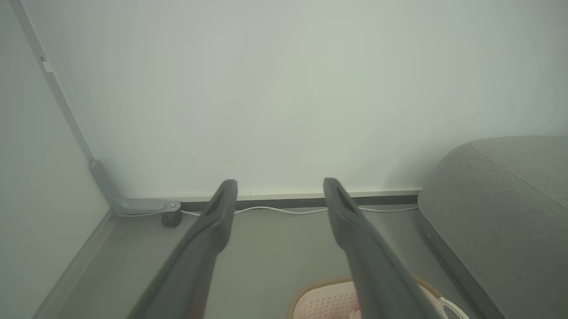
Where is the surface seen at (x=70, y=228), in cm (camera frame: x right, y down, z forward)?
(-55.7, 15.5, 52.9)

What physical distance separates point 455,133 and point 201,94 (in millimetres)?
776

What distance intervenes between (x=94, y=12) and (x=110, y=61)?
4.01 inches

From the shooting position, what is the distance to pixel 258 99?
57.3cm

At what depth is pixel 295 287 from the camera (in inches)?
22.27

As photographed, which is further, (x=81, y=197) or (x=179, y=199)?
(x=179, y=199)

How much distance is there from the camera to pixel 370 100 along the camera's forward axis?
595 mm

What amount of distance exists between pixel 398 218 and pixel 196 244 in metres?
0.846

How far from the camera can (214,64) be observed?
515 millimetres

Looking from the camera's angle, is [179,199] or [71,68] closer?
[71,68]

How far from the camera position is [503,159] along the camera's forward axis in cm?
44.6

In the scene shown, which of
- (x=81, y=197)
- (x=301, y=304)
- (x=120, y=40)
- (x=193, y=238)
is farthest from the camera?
(x=81, y=197)

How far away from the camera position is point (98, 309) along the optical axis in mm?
506

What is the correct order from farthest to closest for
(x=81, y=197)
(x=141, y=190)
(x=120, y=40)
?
(x=141, y=190)
(x=81, y=197)
(x=120, y=40)

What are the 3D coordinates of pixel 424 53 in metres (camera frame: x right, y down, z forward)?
(0.351, -0.293, 0.530)

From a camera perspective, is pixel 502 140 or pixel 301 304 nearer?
pixel 301 304

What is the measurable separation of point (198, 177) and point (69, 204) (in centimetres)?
33.3

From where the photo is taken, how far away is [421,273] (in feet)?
1.964

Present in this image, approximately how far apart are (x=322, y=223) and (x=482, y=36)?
26.87 inches

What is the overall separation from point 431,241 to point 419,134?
0.327 m

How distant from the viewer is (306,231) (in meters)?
0.723

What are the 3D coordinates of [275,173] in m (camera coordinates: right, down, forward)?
(-0.031, 0.014, 0.722)

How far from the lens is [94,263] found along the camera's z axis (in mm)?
605
